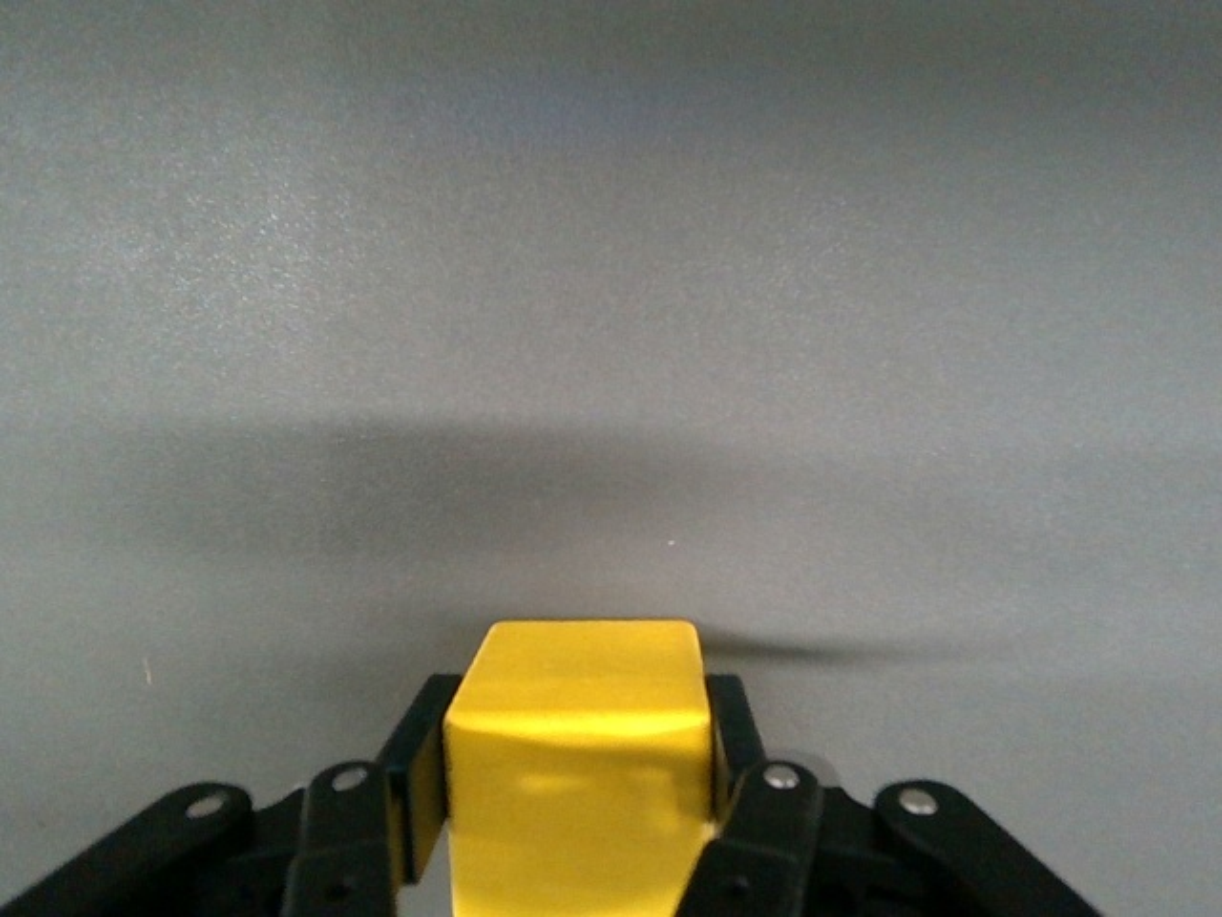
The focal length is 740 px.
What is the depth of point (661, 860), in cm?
13.4
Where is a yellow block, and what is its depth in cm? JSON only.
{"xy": [579, 725], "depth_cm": 13.1}
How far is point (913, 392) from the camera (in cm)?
16.9
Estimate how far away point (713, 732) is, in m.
0.135
